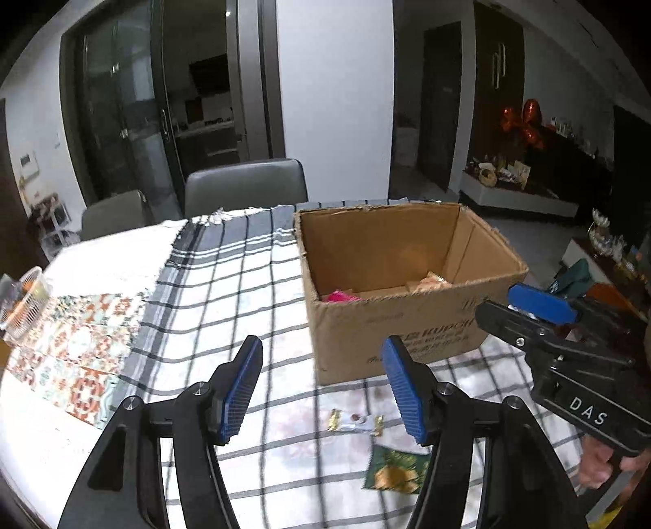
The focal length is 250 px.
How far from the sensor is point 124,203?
0.613 m

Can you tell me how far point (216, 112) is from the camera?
8.984 ft

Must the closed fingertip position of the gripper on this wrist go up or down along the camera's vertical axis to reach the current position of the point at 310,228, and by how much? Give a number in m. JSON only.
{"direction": "up", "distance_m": 0.092}

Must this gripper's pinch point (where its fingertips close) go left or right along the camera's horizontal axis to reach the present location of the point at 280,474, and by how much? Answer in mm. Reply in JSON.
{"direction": "left", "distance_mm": 44}

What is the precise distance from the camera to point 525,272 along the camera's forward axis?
0.642 feet

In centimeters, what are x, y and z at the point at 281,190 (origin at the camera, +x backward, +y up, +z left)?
(-66.4, 24.2, 11.5)

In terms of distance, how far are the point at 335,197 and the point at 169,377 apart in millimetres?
1352

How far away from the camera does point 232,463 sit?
204mm

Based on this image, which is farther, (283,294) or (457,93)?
(457,93)

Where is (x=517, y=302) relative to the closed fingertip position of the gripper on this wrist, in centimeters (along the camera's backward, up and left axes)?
(-1.3, 1.6, -14.4)

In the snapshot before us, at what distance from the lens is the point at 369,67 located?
93.1cm

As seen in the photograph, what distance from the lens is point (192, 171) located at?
2.930 metres

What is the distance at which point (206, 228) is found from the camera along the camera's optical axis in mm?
580

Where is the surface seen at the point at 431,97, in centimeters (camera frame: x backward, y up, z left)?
(-234.7, 228.5, -138.7)

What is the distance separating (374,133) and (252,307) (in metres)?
1.233

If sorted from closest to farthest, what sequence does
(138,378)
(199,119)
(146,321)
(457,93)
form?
1. (138,378)
2. (146,321)
3. (457,93)
4. (199,119)

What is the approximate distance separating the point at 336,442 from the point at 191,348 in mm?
238

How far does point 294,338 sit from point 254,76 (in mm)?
1406

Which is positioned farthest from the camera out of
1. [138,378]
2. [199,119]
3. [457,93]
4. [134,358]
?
[199,119]

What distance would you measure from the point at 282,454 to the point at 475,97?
8.858ft

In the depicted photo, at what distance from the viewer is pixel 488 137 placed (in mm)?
1774

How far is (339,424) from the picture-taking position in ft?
0.777

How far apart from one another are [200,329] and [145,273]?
251mm

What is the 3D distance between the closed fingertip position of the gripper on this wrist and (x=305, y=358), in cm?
19.5

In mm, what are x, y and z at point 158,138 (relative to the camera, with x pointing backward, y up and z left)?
(-1134, 861, 1028)

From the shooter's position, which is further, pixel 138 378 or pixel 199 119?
pixel 199 119
